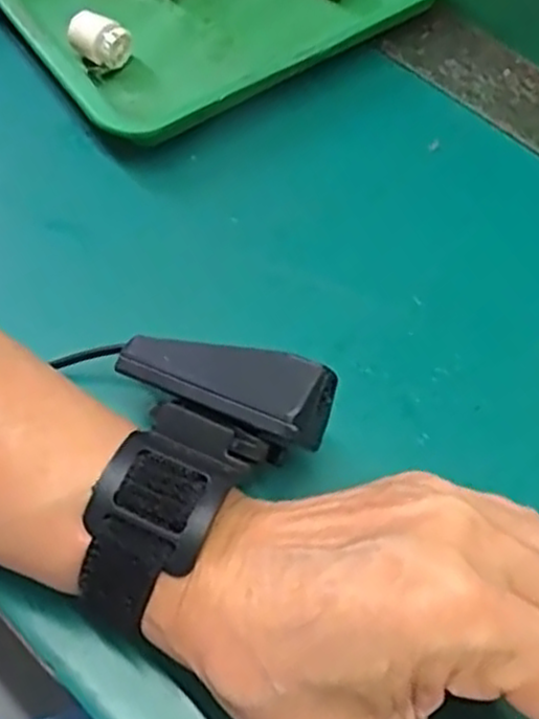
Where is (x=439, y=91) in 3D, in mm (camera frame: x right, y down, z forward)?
(85, -135, 387)

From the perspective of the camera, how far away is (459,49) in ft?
1.31

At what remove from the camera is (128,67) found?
1.218 feet

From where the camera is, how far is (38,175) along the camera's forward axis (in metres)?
0.34

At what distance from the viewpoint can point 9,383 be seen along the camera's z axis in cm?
23.7

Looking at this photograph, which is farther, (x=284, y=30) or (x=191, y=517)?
(x=284, y=30)

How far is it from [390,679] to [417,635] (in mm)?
13

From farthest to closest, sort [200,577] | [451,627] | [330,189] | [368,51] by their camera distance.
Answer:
[368,51]
[330,189]
[200,577]
[451,627]

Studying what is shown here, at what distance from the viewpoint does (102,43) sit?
35.7 cm

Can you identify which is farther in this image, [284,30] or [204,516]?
[284,30]

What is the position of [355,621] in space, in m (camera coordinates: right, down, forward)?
(0.020, 0.062, 0.188)

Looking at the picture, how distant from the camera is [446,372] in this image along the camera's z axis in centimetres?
31.6

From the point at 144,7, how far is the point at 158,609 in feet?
1.02

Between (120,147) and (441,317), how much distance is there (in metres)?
0.16

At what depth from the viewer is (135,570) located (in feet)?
0.70

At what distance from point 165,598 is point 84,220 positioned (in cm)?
18.1

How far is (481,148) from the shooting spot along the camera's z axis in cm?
37.1

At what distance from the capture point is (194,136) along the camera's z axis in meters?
0.36

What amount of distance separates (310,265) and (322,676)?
18.4 cm

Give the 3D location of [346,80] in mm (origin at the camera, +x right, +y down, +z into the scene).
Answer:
(40, -143, 391)

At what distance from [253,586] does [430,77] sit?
28.6 cm

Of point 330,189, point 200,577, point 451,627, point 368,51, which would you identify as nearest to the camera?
point 451,627

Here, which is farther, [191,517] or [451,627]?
[191,517]
